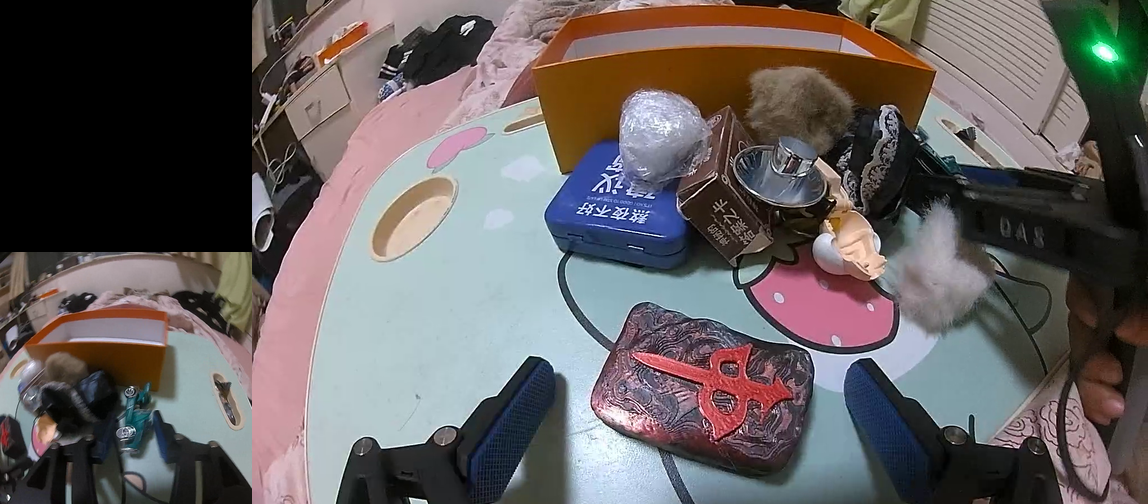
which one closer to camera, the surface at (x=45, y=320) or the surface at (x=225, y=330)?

the surface at (x=225, y=330)

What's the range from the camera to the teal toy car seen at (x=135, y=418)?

roughly 4.2 in

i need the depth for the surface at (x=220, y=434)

roughly 3.7 in

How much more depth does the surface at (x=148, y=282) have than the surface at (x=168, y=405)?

roughly 30.6 in

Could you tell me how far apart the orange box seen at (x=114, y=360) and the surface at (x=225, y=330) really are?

roughly 39.5 in

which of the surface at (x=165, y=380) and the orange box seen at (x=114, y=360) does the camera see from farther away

the surface at (x=165, y=380)

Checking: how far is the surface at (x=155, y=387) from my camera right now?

roughly 5.6 in

